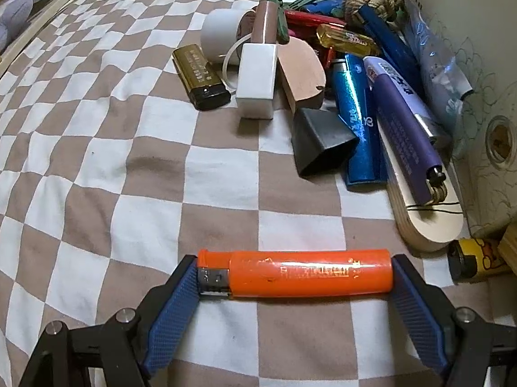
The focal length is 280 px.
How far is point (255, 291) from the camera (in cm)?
10.5
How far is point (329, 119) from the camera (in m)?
0.139
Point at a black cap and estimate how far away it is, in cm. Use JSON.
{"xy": [322, 143], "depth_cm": 13.2}
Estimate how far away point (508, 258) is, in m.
0.101
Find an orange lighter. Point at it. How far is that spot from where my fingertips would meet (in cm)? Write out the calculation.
Where the fingertips would meet: pixel (291, 258), depth ≈ 13.1 cm
Orange lighter: pixel (308, 273), depth ≈ 10.5 cm
Ahead = object depth − fingertip depth = 10.5 − 13.1 = -2.6 cm
Right of the fingertips ≈ 0.7 cm
Down from the fingertips ≈ 0.0 cm
Total distance = √(ahead² + right² + down²) = √((-2.6)² + 0.7² + 0.0²) = 2.7 cm
